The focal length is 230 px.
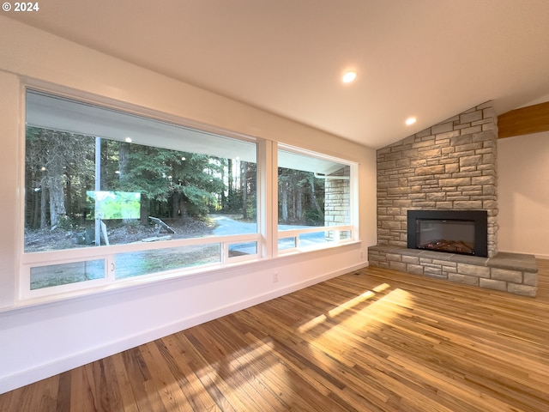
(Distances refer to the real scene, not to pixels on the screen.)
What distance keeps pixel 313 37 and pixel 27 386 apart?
3.47 metres

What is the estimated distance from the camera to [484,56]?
2648mm

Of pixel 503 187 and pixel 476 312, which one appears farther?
pixel 503 187

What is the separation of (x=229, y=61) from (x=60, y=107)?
1.48 m

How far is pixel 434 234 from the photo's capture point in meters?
4.42

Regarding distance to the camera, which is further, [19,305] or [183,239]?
[183,239]

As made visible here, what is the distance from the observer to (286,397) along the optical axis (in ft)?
4.87

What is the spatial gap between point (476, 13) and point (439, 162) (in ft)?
8.82

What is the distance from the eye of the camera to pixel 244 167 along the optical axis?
3.03m

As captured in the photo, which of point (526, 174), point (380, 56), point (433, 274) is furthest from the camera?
point (526, 174)

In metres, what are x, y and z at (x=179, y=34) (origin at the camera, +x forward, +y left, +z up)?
(1.81, 0.76, 1.37)

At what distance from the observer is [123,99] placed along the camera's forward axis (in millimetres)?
1980

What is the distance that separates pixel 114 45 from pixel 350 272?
14.9ft

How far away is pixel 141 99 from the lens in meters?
2.07

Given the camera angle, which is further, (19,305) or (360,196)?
(360,196)

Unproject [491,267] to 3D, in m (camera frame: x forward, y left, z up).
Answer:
(3.46, -3.31, -0.94)

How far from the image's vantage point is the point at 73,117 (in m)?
1.94

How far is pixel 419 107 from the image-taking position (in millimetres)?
3561

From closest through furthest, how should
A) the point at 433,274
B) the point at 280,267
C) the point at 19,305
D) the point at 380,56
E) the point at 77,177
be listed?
the point at 19,305, the point at 77,177, the point at 380,56, the point at 280,267, the point at 433,274

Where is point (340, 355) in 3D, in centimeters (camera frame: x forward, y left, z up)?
(190, -55, -126)

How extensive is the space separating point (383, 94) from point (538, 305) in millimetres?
3325

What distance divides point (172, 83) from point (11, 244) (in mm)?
1824

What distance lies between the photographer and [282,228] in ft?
11.1
